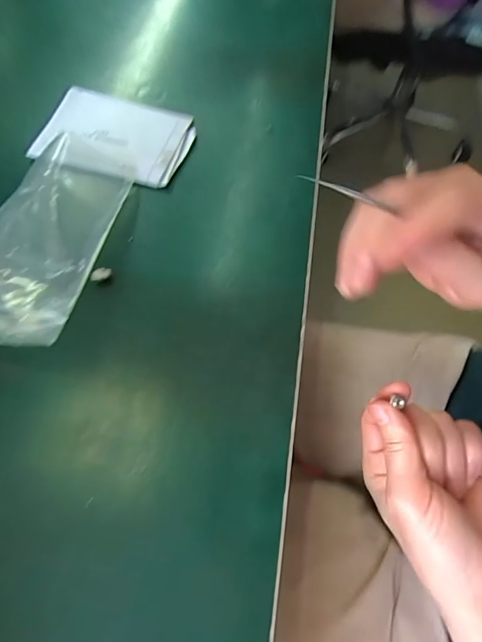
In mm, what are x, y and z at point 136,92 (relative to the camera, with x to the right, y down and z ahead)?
(-88, -193, 327)

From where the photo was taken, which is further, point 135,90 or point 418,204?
point 135,90

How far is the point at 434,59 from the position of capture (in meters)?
0.915

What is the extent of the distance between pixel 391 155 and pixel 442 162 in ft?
0.662

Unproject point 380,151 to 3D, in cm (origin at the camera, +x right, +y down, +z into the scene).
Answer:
(49.2, -59.8, 136.0)

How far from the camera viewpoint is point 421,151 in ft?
4.598

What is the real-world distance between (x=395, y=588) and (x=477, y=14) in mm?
1167

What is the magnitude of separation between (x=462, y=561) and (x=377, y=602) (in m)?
0.155

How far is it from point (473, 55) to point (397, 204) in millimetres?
1071

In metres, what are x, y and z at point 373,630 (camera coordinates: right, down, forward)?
(0.097, 0.227, 0.283)

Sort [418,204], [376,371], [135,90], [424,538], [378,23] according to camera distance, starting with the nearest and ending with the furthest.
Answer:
[418,204]
[424,538]
[135,90]
[376,371]
[378,23]

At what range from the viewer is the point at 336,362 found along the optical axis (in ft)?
1.346

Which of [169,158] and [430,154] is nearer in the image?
[169,158]

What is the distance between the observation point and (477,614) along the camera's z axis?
17.5 centimetres

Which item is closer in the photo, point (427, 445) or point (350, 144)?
point (427, 445)

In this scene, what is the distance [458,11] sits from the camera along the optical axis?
35.70 inches

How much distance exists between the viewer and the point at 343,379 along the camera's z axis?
0.402 meters

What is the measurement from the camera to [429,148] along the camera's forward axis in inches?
54.76

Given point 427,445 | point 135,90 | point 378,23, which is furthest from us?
point 378,23

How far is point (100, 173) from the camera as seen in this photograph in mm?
278

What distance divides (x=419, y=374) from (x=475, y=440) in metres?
0.176

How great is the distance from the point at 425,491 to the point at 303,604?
0.183 meters

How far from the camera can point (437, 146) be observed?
4.553 feet
